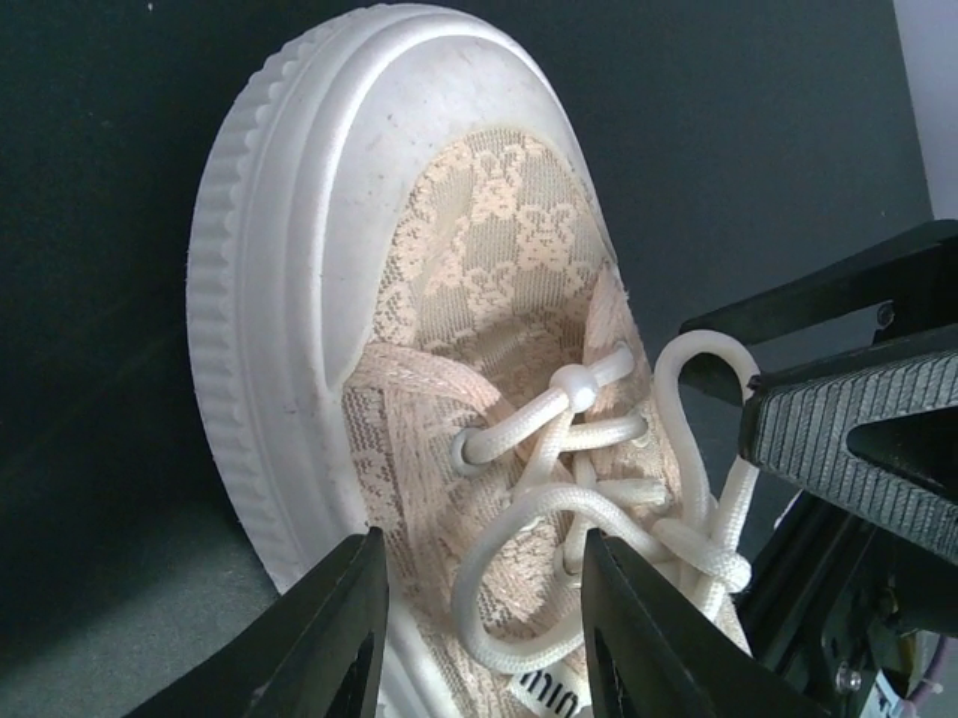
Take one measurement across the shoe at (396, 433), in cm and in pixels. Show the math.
Physical span ≈ 9.9 cm
Opposite edges: (252, 539), (617, 273)
Span in pixels = √((617 − 252)² + (539 − 273)²) = 452 px
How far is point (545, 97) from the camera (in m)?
0.12
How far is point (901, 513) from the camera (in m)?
0.10
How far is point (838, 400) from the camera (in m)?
0.10
